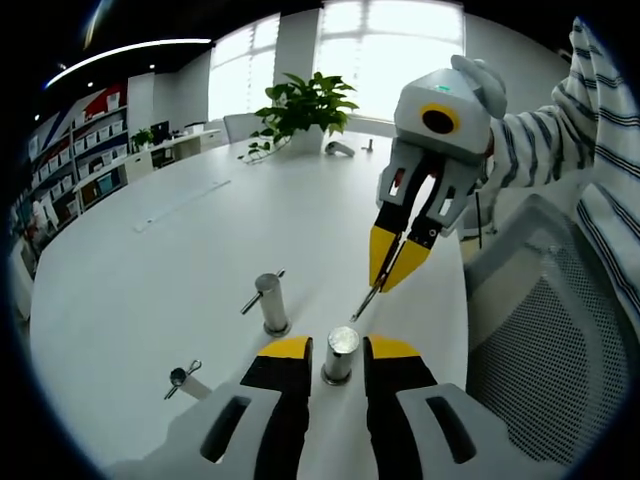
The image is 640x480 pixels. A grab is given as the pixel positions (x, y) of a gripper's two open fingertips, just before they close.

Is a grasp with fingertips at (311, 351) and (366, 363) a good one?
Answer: Yes

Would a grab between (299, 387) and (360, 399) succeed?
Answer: No

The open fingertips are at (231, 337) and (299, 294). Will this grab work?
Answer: Yes

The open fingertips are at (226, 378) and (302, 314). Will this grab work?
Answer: No

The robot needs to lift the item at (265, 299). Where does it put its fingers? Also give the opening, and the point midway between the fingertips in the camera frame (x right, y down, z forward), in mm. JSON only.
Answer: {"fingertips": [[251, 286], [284, 336]], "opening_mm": 63, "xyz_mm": [-58, 54, 169]}

